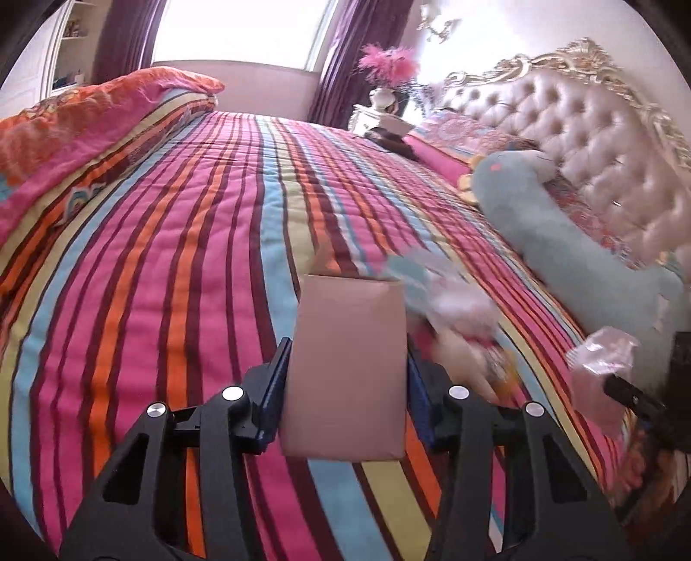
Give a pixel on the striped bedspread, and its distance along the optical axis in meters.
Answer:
(173, 242), 0.262 meters

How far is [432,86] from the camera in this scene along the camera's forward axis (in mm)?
1359

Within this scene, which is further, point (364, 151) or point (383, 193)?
point (364, 151)

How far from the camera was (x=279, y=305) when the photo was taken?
251mm

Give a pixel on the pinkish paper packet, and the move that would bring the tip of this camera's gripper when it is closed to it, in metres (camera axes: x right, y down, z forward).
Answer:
(346,371), offset (0.001, -0.001, -0.037)

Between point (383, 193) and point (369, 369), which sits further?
point (383, 193)

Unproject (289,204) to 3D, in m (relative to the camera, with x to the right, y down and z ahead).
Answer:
(-0.088, -0.122, 0.404)

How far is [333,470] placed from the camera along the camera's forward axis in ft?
0.498

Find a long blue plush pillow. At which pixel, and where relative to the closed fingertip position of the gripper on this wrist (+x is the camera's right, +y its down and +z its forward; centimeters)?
(562, 242), offset (56.5, -13.5, 38.2)

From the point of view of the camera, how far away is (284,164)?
0.554 meters

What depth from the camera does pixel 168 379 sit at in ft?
0.519

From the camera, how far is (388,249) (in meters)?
0.390

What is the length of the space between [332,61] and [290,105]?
1.971 ft

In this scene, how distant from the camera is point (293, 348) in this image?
98mm

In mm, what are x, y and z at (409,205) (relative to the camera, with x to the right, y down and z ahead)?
(148, -172, 577)

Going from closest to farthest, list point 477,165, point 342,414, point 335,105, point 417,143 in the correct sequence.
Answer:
point 342,414
point 477,165
point 417,143
point 335,105

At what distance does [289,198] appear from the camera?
418 mm

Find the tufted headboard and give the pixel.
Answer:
(605, 143)

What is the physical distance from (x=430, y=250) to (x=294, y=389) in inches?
15.32

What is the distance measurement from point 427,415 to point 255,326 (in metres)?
0.185

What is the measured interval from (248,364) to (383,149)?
1.150 metres
